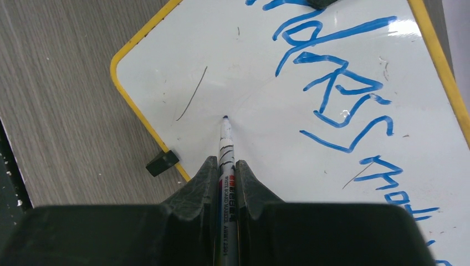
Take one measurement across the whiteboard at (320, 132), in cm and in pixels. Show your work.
Physical size ≈ 23.9 cm
Edge pixels: (150, 132), (461, 132)
Apparent size = 461 − 150 = 311 px
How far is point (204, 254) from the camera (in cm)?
7.3
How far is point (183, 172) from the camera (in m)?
0.24
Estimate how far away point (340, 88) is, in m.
0.16
